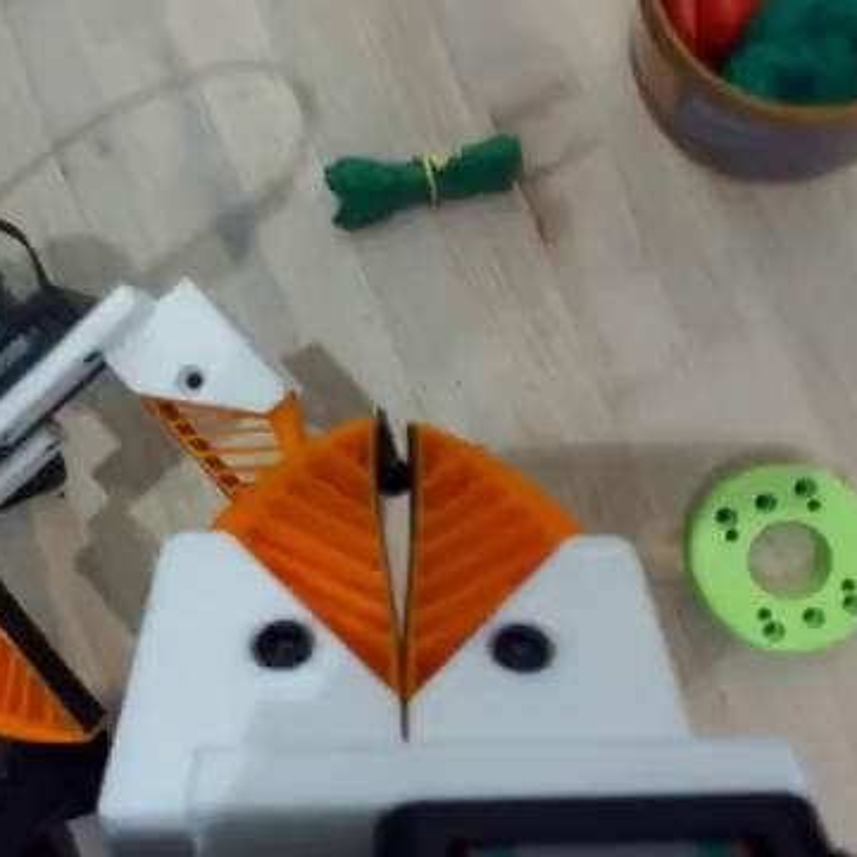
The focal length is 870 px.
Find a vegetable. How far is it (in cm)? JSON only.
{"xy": [420, 174], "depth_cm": 44.0}
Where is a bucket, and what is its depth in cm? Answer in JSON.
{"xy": [784, 84], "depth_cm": 36.3}
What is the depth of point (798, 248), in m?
0.434
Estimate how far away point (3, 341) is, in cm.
28.5
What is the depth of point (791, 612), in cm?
41.0
